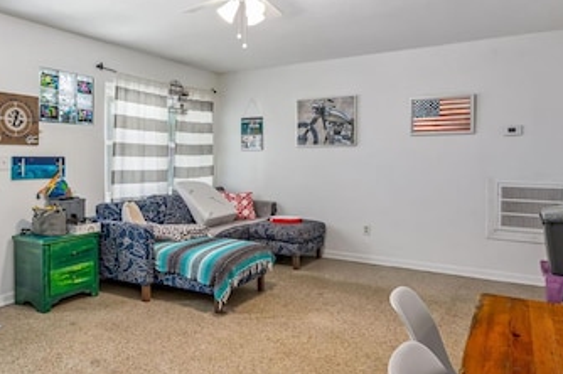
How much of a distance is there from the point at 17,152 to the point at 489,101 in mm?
4614

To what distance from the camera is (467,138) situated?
5017 millimetres

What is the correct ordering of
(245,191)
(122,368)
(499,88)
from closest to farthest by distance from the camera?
(122,368) < (499,88) < (245,191)

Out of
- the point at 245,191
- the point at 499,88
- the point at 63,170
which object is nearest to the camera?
the point at 63,170

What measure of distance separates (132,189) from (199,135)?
139 centimetres

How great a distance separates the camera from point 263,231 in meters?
5.18

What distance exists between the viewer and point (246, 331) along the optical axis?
328cm

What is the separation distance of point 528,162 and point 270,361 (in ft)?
11.3

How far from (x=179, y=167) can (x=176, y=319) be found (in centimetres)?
255

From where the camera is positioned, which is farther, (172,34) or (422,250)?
(422,250)

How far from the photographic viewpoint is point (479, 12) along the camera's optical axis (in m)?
3.96

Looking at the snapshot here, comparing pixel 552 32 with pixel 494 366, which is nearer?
pixel 494 366

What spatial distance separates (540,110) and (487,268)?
1.67 metres

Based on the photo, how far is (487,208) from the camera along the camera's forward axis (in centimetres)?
497

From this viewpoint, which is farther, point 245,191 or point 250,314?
point 245,191

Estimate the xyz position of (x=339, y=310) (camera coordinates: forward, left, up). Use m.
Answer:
(3.80, -0.44, -0.99)

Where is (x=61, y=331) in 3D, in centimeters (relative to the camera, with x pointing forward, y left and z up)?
(311, 158, -102)

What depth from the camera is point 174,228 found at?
4226 millimetres

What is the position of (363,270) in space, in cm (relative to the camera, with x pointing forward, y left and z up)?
(517, -86, -90)

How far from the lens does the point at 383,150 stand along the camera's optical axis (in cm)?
539

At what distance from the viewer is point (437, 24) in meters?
4.25

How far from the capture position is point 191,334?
317 centimetres

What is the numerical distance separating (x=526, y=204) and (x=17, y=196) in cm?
483
